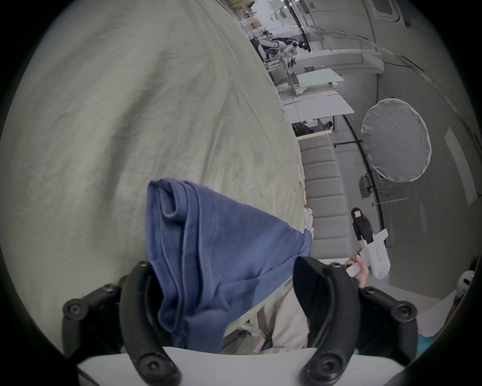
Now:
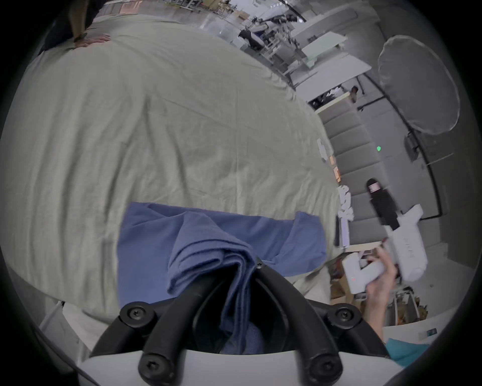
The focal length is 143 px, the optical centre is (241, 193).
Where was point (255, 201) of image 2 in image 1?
[282, 212]
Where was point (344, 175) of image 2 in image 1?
[309, 199]
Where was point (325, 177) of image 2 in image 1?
[300, 198]
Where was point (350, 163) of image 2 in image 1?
[315, 191]
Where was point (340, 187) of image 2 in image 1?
[306, 209]
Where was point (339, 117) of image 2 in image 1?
[316, 149]
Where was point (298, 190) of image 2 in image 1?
[292, 207]
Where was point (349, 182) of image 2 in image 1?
[314, 206]
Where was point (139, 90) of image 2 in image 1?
[229, 70]
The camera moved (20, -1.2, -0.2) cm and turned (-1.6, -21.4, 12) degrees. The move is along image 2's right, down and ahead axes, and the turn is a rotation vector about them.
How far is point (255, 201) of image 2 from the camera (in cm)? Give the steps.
Same point in image 1: (282, 212)
Lens distortion: small
Corrected for the turn = (282, 212) rotated by (1.6, 21.4, -12) degrees = (353, 194)
Shift in x = 353 - 255 = 98 px
Pixels from centre = 353 - 241 = 112 px
Depth = (focal length * move right - pixels from centre * move ahead) / shift = (143 * 20 - 112 * (-0.2)) / 98 = (2860 - (-22.4)) / 98 = 2882.4 / 98 = 29.4 cm
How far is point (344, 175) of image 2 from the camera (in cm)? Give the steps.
Same point in image 1: (309, 199)
Lens distortion: too large to triangulate
Estimated depth ~ 80.9 cm
